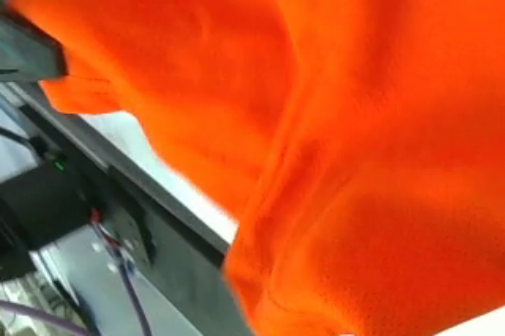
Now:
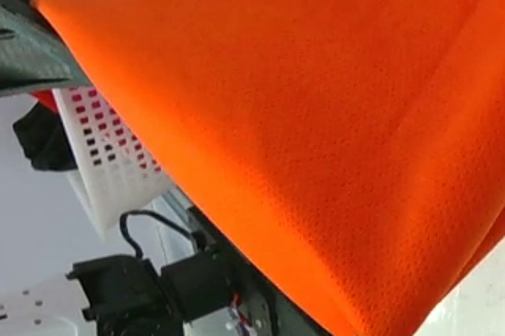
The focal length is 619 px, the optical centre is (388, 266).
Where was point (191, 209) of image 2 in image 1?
[20, 106]
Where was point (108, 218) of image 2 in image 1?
out of view
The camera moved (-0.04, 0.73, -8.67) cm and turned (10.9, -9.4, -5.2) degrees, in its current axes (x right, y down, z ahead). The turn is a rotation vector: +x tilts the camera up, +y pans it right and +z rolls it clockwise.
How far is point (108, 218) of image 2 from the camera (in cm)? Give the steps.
In image 1: out of view, so can't triangulate
Depth: about 60.4 cm
